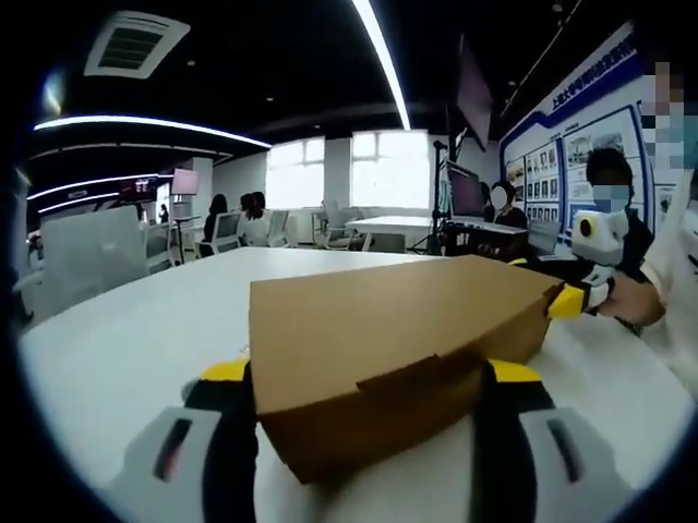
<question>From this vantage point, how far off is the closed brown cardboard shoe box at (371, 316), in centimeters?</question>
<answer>13.8 cm</answer>
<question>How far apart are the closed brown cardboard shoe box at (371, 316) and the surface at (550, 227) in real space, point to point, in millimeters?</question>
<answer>2777 mm</answer>
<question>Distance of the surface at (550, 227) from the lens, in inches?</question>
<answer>76.4 in</answer>
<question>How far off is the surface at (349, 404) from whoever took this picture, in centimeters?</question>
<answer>7.9 cm</answer>
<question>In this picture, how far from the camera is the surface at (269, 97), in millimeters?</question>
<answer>2751 mm</answer>
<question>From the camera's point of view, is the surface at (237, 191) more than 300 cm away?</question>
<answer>Yes</answer>
